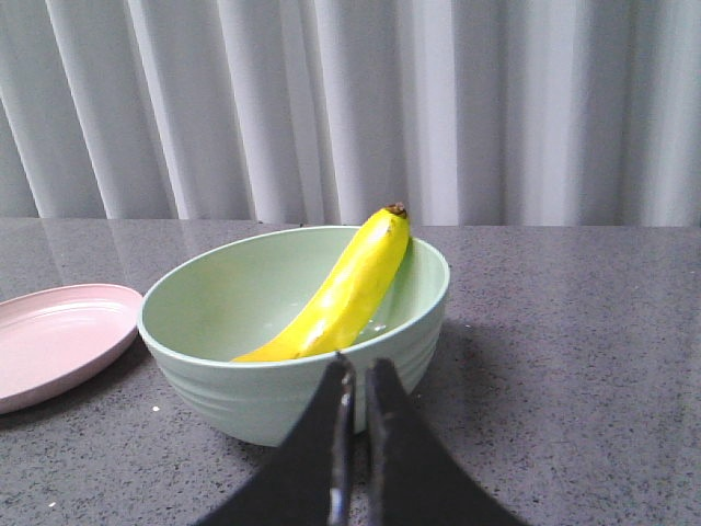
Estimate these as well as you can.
1. Is the surface at (248, 149) or the surface at (622, 289) the nearer one?
surface at (622, 289)
2. Ranking the surface at (445, 254) and the surface at (519, 351) by distance from the camera, which comes out farther?
surface at (445, 254)
3. Please compute the straight-line distance between the surface at (248, 149) and the surface at (530, 241). (in centimetres)
39.5
4. Camera-wise, the surface at (530, 241) or the surface at (363, 322), which is closer?
surface at (363, 322)
5. Give me the range from the camera to the surface at (501, 113). (in centimetres)
64.2
6. If you measured straight from the surface at (622, 289) to the surface at (519, 351) with a ruler, what would you get? (in centimetres)
14.0
